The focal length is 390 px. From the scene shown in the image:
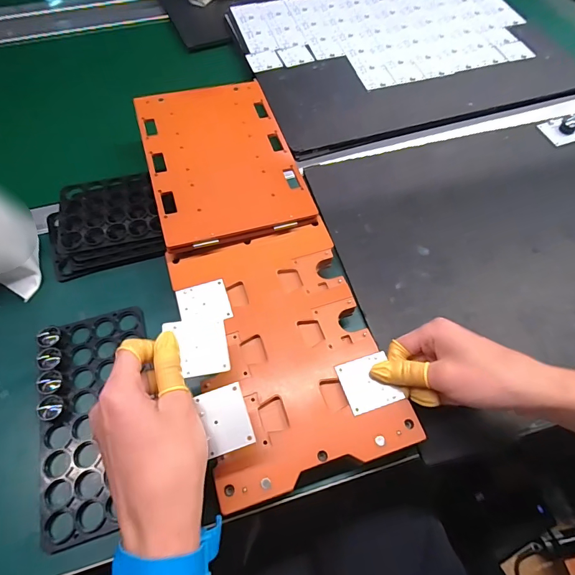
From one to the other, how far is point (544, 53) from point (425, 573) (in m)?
0.734

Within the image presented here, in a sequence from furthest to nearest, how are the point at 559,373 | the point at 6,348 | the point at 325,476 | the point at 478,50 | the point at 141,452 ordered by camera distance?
the point at 478,50, the point at 6,348, the point at 325,476, the point at 559,373, the point at 141,452

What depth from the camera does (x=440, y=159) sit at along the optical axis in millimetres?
506

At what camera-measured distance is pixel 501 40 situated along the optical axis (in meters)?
0.624

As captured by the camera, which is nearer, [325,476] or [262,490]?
[262,490]

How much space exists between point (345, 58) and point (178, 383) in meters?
0.558

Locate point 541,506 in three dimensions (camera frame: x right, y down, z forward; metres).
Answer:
(0.498, 0.428, 0.760)

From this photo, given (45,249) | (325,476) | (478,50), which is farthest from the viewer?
(478,50)

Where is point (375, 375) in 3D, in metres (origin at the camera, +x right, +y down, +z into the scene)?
(0.076, 0.076, 0.335)

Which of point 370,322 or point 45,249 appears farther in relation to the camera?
point 45,249

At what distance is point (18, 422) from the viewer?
0.359 meters

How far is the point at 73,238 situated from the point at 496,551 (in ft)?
2.855

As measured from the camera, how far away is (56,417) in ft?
1.109

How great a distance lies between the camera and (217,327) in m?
0.316

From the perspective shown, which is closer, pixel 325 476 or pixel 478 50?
pixel 325 476

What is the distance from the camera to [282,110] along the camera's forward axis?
53.4cm

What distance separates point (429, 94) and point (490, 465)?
2.260 feet

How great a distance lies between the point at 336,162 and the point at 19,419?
0.448m

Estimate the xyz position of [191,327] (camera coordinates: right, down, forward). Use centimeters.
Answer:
(-7.7, 3.2, 31.1)

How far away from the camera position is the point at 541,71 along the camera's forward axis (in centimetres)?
58.9

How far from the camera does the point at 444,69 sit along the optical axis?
583mm

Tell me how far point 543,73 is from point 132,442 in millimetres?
728

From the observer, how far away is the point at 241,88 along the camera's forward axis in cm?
50.3
